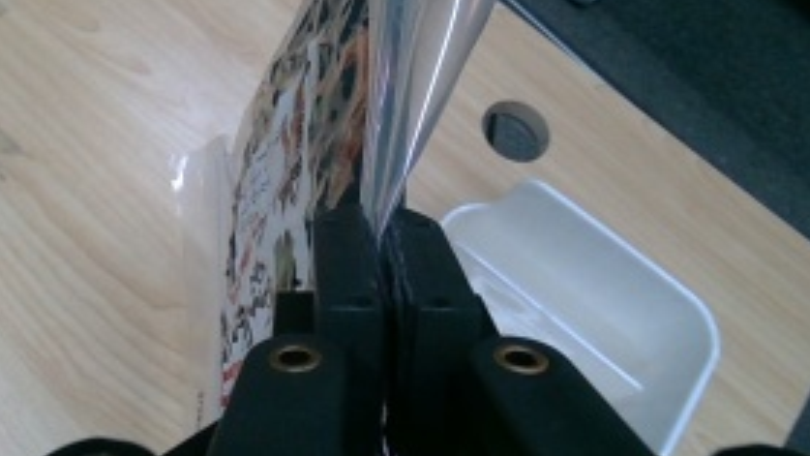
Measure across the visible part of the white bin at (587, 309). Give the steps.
True size ≈ 14.5 cm
Opposite edges: (462, 207), (701, 392)
Size in the image = √((701 - 462)² + (392 - 207)²) = 302 px
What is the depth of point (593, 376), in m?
0.341
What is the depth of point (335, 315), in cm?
8.1
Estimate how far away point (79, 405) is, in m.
0.341
